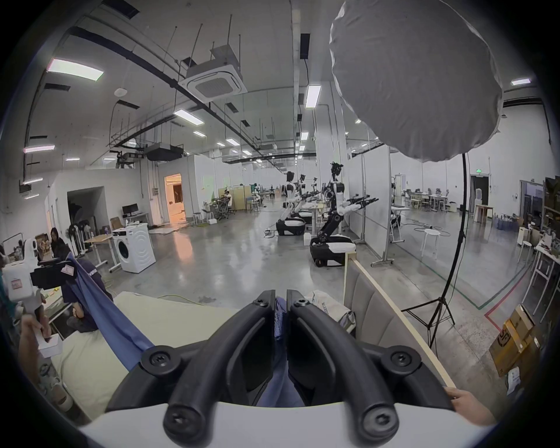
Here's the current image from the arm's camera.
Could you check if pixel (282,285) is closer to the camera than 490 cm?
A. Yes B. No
A
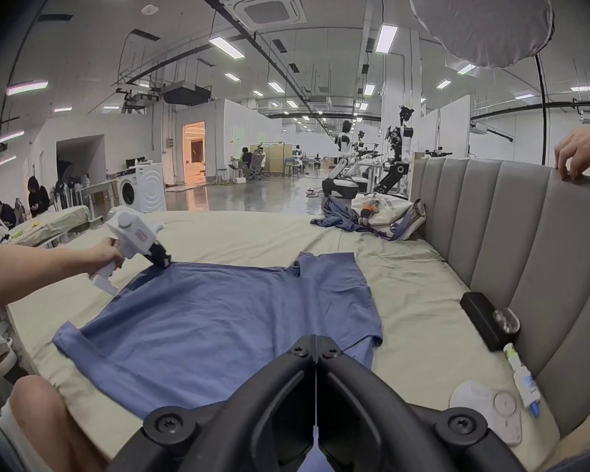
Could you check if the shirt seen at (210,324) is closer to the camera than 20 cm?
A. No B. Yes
A
